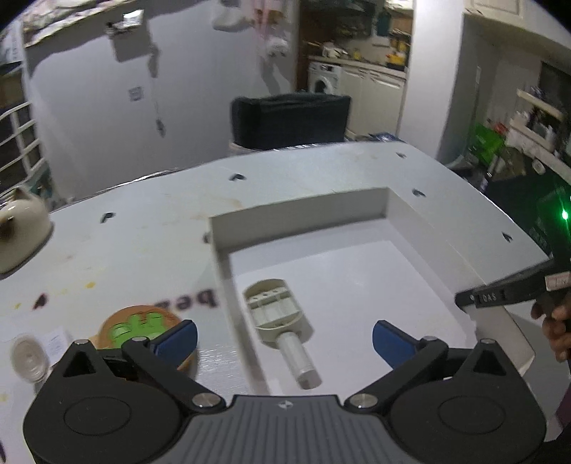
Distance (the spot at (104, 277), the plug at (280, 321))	24.6 centimeters.
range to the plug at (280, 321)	24.2 centimeters.
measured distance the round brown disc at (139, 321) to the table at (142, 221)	21.3 centimeters.
